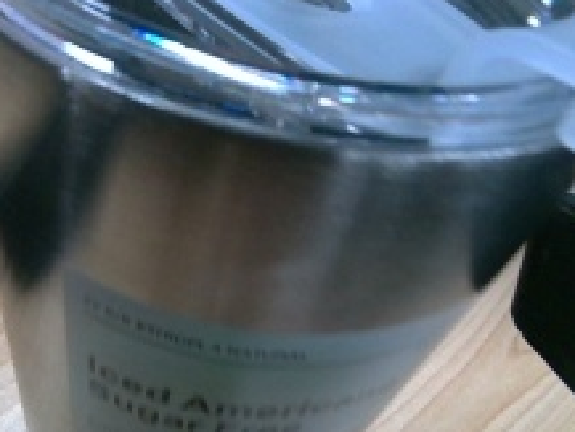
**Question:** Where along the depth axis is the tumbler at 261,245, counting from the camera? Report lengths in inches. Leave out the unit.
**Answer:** 2.1

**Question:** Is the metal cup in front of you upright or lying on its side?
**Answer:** The metal cup is standing upright.

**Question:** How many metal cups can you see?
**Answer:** You can see one metal cup.

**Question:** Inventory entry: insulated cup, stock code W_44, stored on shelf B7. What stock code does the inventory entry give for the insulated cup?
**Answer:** The stock code for the insulated cup is W_44.

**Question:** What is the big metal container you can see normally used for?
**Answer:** It is normally used for holding a drink.

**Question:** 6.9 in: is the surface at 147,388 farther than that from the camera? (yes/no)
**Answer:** no

